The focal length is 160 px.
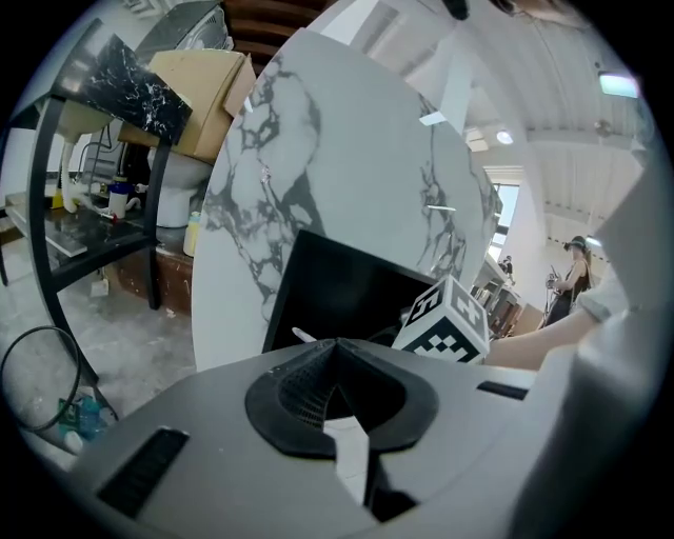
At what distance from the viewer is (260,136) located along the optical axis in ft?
0.352

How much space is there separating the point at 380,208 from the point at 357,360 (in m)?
0.143

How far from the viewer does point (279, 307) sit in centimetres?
16.2

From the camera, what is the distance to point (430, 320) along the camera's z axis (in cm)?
11.9

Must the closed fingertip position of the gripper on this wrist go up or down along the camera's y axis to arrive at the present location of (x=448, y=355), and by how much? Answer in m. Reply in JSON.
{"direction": "down", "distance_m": 0.027}

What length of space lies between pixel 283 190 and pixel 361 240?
0.301 feet

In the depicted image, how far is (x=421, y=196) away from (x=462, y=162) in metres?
0.103

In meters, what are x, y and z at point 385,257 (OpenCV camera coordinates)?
(0.062, -0.008, 0.182)

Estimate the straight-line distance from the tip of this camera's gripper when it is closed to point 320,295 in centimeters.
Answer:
6.6

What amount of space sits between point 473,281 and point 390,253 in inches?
9.69

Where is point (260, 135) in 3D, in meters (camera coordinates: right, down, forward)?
(-0.063, -0.111, 0.107)

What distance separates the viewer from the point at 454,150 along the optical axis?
0.156 metres

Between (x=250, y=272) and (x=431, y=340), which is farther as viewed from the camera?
(x=250, y=272)

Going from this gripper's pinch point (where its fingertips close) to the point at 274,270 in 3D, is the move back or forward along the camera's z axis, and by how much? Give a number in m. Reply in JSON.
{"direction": "forward", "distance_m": 0.041}

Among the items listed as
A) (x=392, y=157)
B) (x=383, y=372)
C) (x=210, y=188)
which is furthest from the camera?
(x=392, y=157)

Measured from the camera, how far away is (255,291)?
152mm

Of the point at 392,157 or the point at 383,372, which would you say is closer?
the point at 383,372

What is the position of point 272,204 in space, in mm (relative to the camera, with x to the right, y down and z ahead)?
(-54, -53, 131)

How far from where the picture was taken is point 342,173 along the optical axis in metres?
0.138

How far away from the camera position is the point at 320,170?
13.2cm

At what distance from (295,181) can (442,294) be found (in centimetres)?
17.0

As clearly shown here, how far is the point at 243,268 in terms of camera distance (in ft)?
0.466

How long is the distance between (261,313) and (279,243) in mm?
81

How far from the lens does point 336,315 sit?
0.603 feet

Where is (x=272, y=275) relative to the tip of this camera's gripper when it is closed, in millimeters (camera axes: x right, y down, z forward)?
(-69, -42, 42)

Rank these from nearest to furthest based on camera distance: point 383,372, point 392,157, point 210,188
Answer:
point 383,372 < point 210,188 < point 392,157

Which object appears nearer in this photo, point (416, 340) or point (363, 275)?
point (416, 340)
